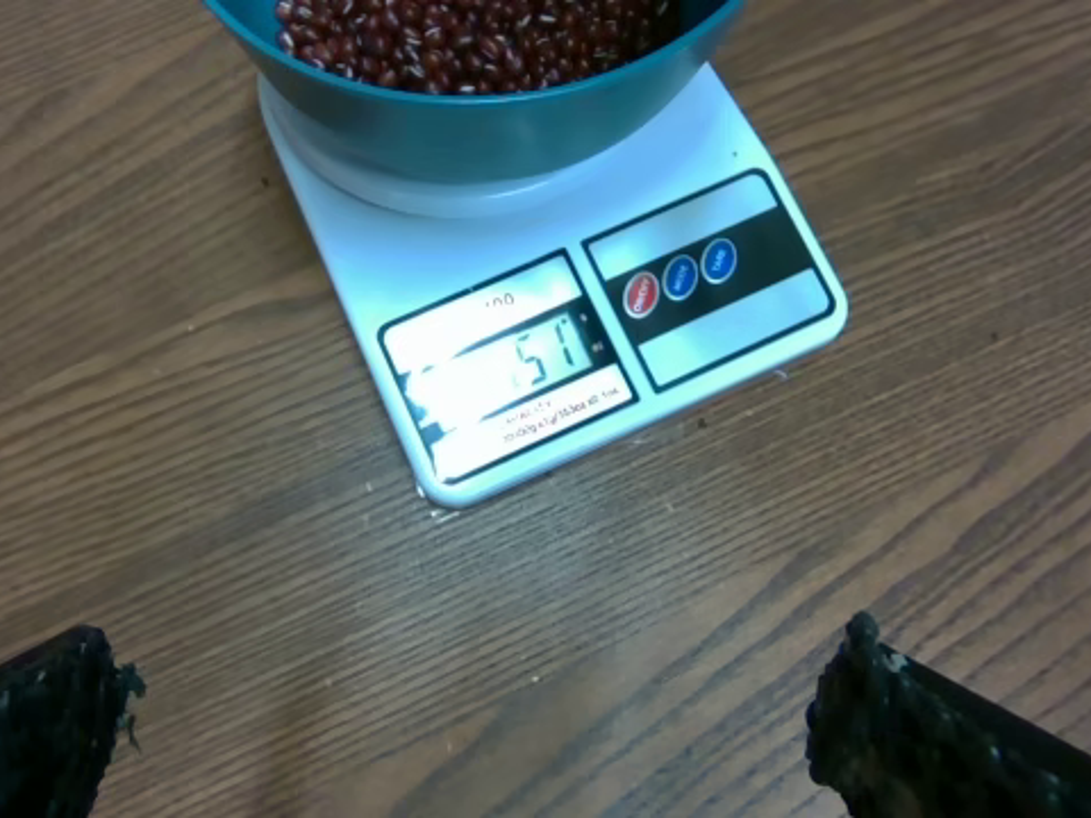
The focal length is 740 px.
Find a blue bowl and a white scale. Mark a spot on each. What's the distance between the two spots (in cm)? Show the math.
Blue bowl: at (517, 135), depth ≈ 18.0 cm
White scale: at (578, 296), depth ≈ 23.9 cm
Difference across the image ≈ 3.8 cm
Depth difference = 23.9 - 18.0 = 5.9 cm
Distance = √(difference across the image² + depth difference²) = √(3.8² + 5.9²) = 7.0 cm
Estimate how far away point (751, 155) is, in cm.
24.8
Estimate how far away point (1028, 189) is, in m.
0.266
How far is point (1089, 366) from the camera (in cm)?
24.7
